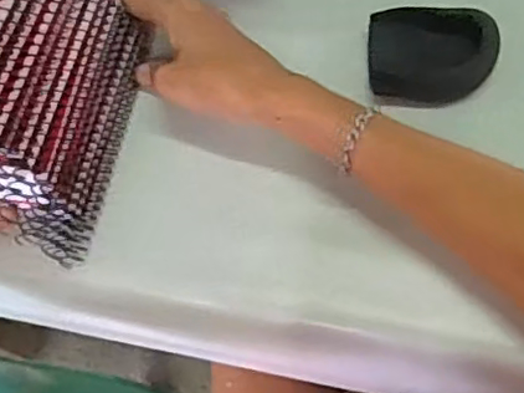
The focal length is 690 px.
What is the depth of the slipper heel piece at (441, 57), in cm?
46.6
